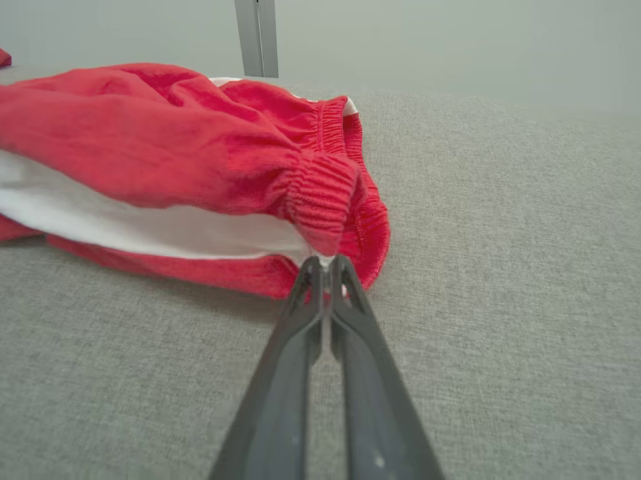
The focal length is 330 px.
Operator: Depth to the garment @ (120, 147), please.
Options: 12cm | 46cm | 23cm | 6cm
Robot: 12cm
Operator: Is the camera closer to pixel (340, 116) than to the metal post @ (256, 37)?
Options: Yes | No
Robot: Yes
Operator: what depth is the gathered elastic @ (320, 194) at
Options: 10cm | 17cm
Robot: 10cm
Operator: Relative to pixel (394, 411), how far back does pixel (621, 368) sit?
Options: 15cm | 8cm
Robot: 8cm
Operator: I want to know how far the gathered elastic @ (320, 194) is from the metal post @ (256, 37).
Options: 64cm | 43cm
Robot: 64cm
